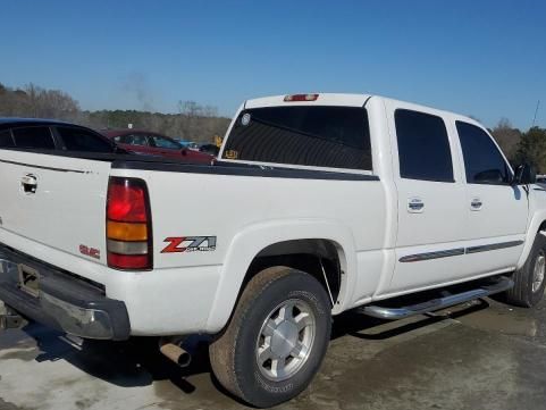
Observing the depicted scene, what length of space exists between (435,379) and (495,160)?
7.94 ft

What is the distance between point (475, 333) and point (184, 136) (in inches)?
2051

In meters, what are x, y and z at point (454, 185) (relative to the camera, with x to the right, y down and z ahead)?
(1.52, -0.16, 4.82)

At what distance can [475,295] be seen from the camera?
5161 mm

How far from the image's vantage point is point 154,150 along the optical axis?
15505 mm

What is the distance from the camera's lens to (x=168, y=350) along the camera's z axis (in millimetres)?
3193

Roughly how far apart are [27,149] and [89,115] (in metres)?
45.2

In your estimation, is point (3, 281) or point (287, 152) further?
point (287, 152)

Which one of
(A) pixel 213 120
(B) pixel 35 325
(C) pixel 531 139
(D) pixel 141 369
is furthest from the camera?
(A) pixel 213 120

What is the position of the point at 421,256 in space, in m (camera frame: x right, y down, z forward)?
(1.15, 0.39, 4.45)

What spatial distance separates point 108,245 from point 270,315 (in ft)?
3.75

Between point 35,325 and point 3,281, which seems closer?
point 3,281

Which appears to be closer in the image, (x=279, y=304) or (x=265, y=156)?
(x=279, y=304)

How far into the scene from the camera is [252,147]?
5.16m

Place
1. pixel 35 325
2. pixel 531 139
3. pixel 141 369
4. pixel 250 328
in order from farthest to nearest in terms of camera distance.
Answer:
pixel 531 139 → pixel 35 325 → pixel 141 369 → pixel 250 328

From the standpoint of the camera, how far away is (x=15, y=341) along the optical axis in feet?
14.7

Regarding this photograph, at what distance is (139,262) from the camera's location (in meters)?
2.81

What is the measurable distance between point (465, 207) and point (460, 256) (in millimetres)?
421

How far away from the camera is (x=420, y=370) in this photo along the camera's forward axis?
4397 mm

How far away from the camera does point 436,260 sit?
182 inches

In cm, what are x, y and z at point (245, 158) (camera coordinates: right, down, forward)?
(-24, -41, 520)

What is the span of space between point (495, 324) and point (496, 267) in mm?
647

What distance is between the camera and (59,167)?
10.4ft
